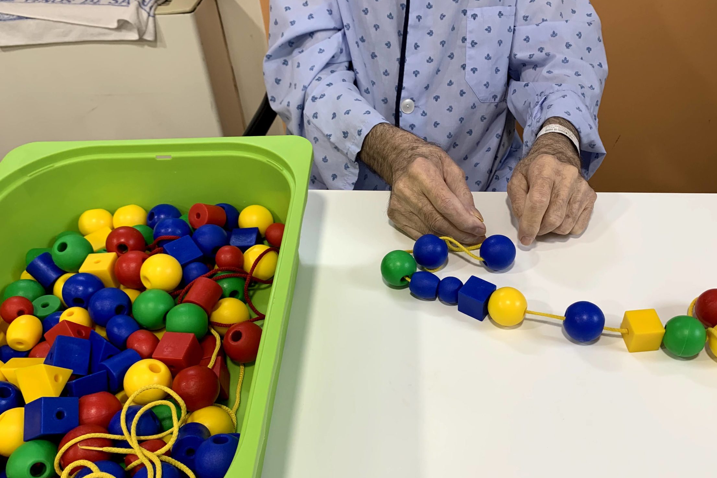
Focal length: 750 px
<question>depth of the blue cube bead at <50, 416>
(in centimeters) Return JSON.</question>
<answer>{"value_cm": 46.5}</answer>
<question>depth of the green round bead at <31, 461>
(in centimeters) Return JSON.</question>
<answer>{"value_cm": 45.1}</answer>
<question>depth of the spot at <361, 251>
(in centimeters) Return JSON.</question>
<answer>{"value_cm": 56.8}</answer>
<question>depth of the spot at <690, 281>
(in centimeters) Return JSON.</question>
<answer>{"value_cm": 53.6}</answer>
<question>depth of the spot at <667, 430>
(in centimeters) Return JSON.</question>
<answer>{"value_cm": 44.6}</answer>
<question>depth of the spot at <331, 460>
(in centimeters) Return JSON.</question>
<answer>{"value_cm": 43.4}</answer>
